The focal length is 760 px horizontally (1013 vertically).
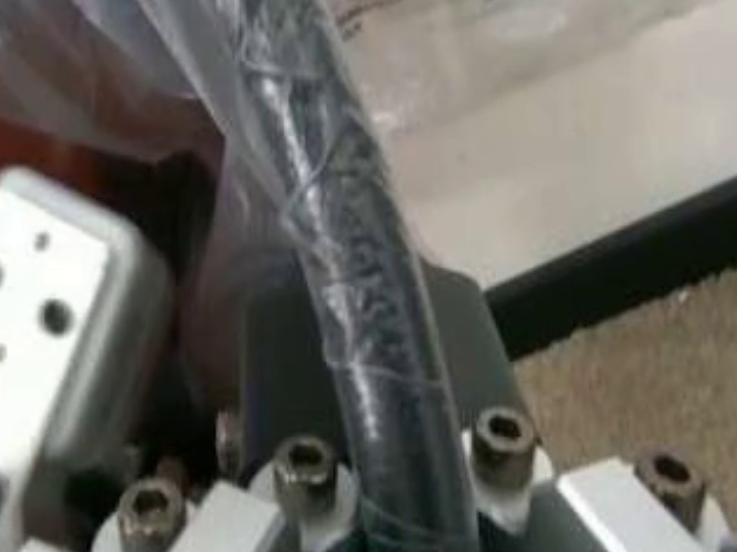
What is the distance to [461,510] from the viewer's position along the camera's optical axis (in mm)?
86

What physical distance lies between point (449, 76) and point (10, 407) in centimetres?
26.5

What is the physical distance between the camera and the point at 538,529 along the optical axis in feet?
0.285

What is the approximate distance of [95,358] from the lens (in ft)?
0.553

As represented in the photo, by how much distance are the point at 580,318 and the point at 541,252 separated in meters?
0.049

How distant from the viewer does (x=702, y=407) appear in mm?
482

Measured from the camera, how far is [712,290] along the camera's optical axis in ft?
1.704

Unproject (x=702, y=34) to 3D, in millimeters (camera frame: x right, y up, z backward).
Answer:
(185, 102, -455)

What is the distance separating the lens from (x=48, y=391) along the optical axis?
0.536 feet

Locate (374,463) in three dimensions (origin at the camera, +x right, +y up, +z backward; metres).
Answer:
(0.000, -0.016, -0.086)

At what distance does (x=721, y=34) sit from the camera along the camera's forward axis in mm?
455

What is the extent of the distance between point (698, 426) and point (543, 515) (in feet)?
1.411

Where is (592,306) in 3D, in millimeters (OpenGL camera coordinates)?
(147, -15, -537)

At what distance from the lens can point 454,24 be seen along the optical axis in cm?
36.7

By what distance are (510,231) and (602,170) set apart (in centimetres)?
6.2

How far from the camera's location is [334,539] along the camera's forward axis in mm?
88

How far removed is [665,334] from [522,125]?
0.464ft
